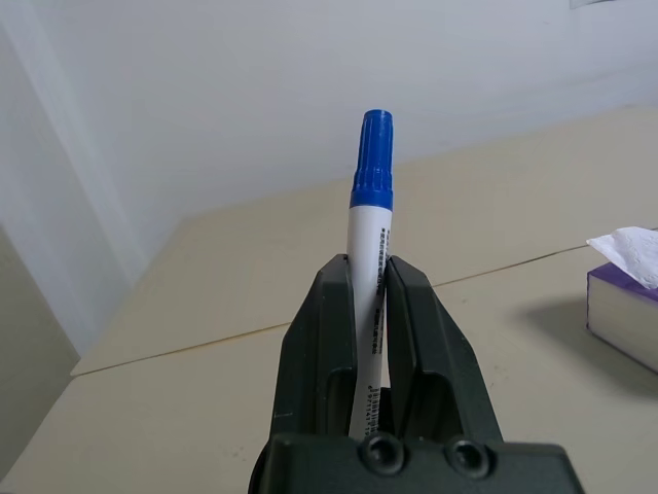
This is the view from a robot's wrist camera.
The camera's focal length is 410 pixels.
(1) closer to camera: pixel (435,249) or the blue-capped marker seen at (367,248)?
Solution: blue-capped marker seen at (367,248)
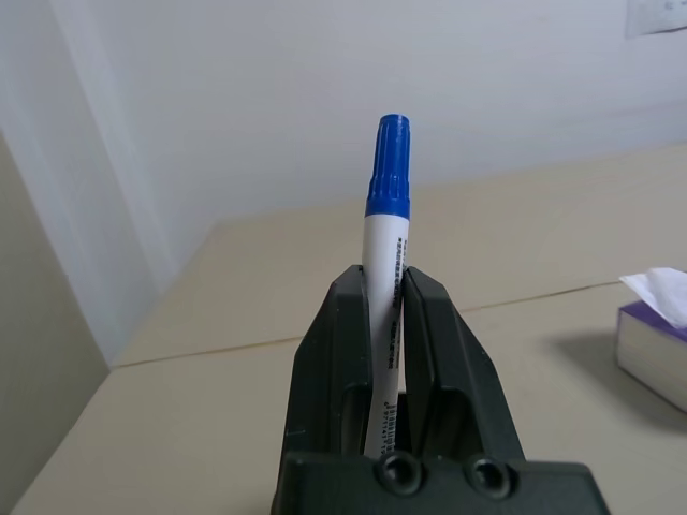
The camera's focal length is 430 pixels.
(2) closer to camera: pixel (106,418) or the blue-capped marker seen at (384,258)?
Solution: blue-capped marker seen at (384,258)
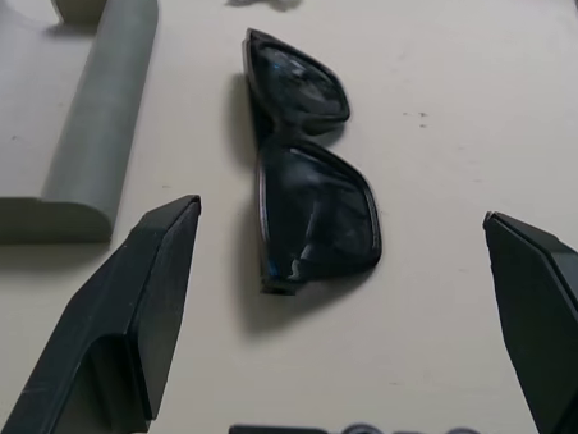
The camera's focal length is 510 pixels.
(3) closer to camera: pixel (83,310) or the black sunglasses seen at (308,187)?
Solution: pixel (83,310)
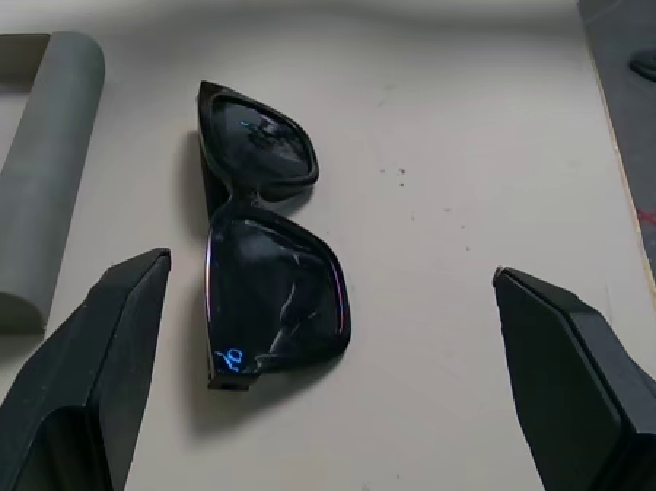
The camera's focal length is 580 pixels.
(4) closer to camera: pixel (404,362) or pixel (500,19)?
Solution: pixel (404,362)
